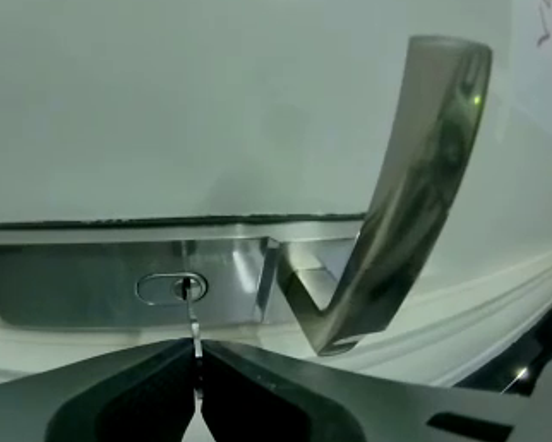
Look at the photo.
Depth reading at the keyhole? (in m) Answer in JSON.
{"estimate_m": 0.131}
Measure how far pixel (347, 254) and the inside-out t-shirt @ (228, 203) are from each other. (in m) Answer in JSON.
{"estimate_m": null}
